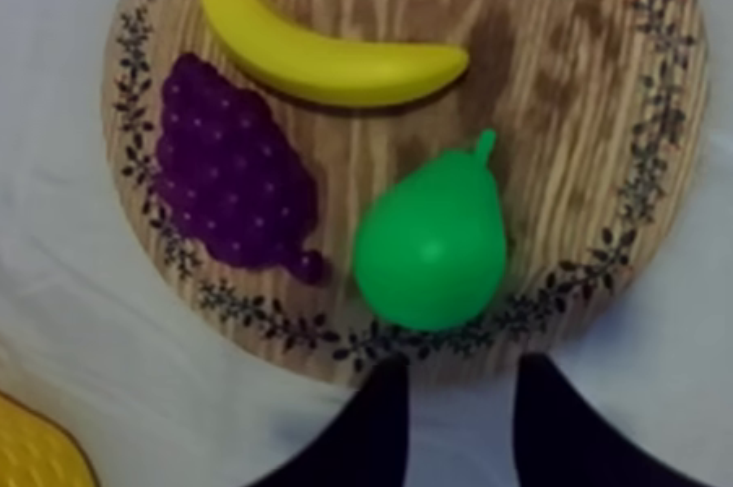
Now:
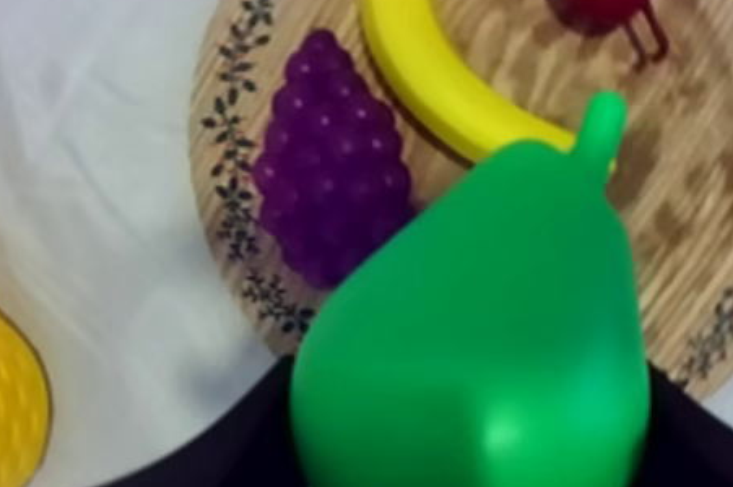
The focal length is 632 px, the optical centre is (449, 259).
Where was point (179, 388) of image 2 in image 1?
[186, 414]
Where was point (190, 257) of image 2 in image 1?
[154, 293]
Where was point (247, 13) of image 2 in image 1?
[128, 69]
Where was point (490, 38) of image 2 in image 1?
[325, 0]
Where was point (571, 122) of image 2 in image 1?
[423, 37]
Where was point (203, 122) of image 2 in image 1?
[123, 172]
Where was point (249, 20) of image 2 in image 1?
[130, 73]
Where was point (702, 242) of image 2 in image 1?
[592, 92]
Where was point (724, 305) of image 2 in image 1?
[639, 143]
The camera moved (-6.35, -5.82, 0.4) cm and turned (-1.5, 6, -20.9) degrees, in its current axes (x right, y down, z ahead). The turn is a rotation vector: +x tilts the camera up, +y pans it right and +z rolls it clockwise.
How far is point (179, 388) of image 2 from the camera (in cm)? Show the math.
Match in image 1: (186, 414)
Lens distortion: too large to triangulate
Depth ≈ 32.9 cm
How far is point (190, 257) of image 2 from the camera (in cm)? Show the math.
Match in image 1: (154, 293)
Lens distortion: too large to triangulate
Depth ≈ 32.1 cm
